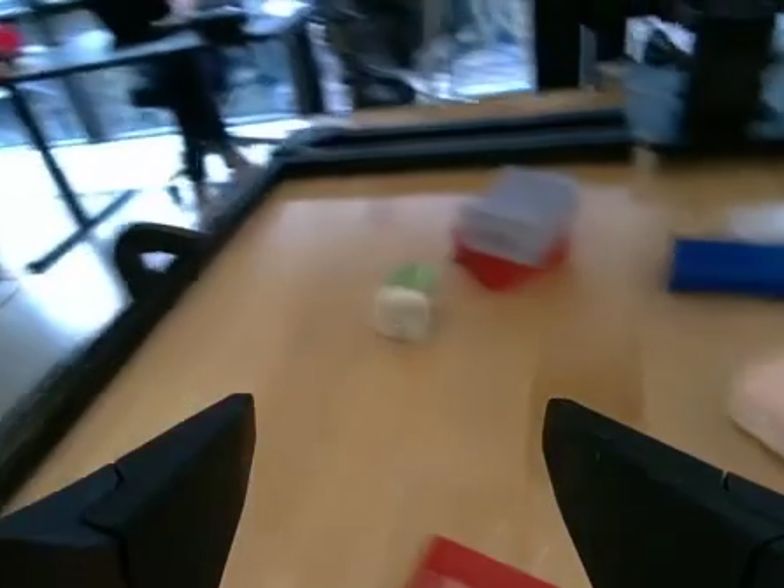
Q1. The blue block located at x=721, y=265 left of the gripper?
A) No
B) Yes
A1. A)

Q2. Checking: how far is the blue block located at x=721, y=265 from my camera right now?
A) 22.0 inches
B) 11.5 inches
A2. B)

